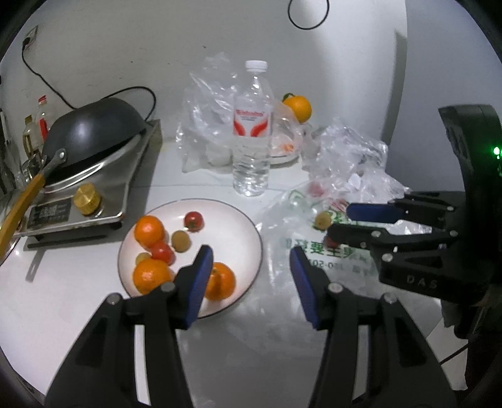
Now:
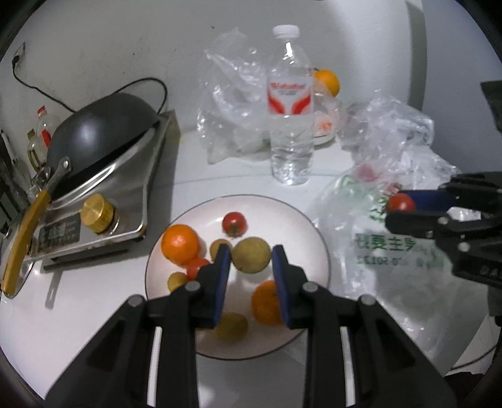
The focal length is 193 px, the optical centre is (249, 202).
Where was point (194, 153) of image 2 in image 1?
[172, 162]
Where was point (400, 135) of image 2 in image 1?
[353, 158]
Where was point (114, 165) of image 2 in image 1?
[103, 162]
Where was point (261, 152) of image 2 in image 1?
[228, 166]
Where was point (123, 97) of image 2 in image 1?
[116, 102]
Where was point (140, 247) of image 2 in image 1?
[116, 234]
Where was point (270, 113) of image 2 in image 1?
[234, 134]
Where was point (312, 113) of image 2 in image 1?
[268, 137]
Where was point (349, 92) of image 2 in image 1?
[323, 117]
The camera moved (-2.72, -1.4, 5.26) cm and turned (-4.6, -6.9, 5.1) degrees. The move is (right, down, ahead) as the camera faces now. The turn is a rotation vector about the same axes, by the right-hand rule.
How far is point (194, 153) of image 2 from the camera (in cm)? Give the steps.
In image 1: (172, 162)
Lens distortion: too large to triangulate
Depth by eye ≈ 40.5 cm
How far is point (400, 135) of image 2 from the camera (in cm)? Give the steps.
In image 1: (353, 158)
Lens distortion: too large to triangulate
Depth by eye ≈ 21.4 cm
